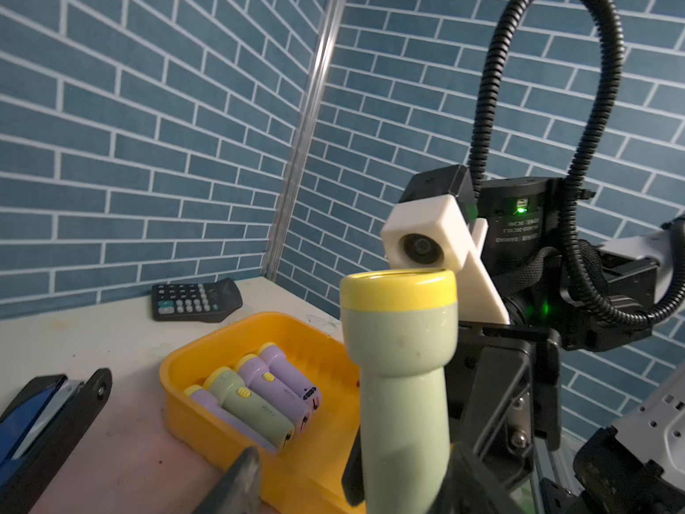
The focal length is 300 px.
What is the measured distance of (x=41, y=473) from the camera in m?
0.243

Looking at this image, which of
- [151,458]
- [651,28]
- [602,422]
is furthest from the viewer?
[602,422]

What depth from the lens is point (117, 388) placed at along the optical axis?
1.187 ft

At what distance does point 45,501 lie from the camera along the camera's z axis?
242 mm

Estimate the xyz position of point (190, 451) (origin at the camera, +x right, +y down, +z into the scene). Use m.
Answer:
(-0.164, 0.198, 0.316)

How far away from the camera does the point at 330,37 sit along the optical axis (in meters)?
0.742

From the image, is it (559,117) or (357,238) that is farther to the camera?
(357,238)

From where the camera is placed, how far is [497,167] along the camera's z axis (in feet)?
2.031

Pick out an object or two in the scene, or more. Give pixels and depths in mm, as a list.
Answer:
- yellow tray (198, 358): 365 mm

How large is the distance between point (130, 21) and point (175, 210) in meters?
0.266

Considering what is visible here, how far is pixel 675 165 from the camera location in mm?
492

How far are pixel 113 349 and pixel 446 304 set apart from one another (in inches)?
19.46

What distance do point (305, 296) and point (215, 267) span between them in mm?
252

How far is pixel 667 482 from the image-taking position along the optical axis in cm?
28.4

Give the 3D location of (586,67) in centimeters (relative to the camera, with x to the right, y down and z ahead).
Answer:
(44.0, -31.7, 54.2)

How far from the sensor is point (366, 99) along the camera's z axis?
729mm

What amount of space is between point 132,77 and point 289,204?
417 millimetres

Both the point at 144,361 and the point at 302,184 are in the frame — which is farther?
the point at 302,184
